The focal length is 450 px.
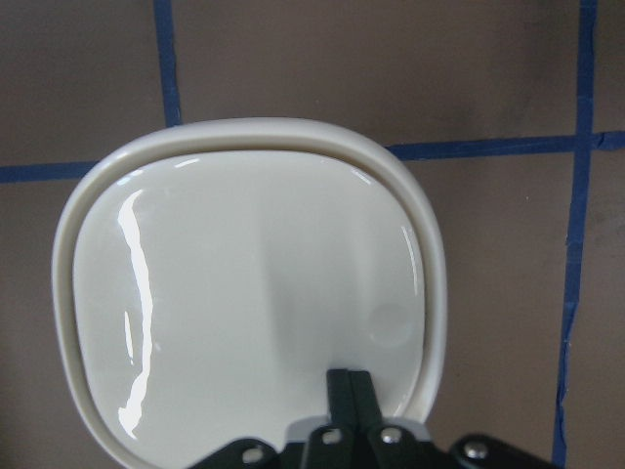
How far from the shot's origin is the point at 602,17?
25.6 centimetres

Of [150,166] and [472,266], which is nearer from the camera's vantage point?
[150,166]

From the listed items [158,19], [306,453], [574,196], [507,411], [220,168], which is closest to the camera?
[306,453]

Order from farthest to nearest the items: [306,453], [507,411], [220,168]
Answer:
[507,411], [220,168], [306,453]

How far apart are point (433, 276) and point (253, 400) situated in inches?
3.08

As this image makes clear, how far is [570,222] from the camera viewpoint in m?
0.279

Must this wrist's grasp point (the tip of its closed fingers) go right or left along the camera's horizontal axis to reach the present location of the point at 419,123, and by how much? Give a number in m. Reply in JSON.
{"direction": "right", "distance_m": 0.049}

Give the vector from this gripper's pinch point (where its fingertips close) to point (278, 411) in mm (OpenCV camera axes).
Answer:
(-25, 5, 2)

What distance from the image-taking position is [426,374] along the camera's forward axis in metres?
0.159

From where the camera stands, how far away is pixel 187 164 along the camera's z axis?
5.73 inches

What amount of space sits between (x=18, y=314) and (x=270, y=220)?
0.741 feet

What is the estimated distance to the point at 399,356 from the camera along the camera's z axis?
0.511 ft

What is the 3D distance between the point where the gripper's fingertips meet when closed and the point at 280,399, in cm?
2.4

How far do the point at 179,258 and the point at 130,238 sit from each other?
17 mm

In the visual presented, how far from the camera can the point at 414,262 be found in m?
0.149

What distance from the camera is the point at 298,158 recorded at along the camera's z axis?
0.144 metres

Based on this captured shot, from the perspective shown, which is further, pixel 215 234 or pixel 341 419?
pixel 215 234

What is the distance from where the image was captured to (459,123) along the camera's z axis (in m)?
0.266

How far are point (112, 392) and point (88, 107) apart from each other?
170 millimetres

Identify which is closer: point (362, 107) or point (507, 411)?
point (362, 107)

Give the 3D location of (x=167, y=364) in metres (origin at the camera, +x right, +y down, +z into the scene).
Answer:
(-0.053, 0.047, 0.160)

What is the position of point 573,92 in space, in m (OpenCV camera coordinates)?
(0.150, -0.082, 0.264)

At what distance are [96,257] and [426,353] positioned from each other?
11.8 centimetres

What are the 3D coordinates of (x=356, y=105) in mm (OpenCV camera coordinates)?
(22, -74, 263)

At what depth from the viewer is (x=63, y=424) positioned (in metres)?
0.300

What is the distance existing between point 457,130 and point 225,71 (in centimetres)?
13.9

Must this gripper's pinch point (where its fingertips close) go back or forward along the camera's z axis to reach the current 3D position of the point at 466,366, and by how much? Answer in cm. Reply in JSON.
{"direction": "forward", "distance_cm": 13.8}
